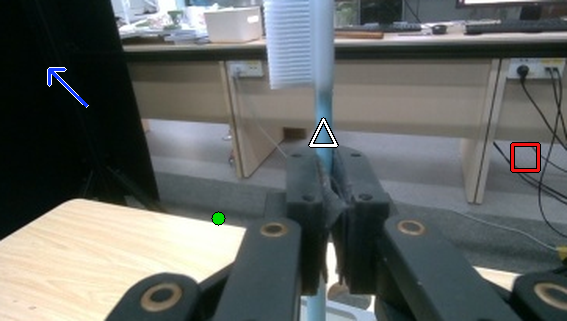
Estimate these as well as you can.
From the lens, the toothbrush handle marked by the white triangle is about 0.10m away.
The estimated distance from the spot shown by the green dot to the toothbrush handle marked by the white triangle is 1.60m.
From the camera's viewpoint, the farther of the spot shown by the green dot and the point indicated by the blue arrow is the spot shown by the green dot.
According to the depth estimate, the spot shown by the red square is 1.83m from the camera.
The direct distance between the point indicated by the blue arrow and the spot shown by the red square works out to 2.31m.
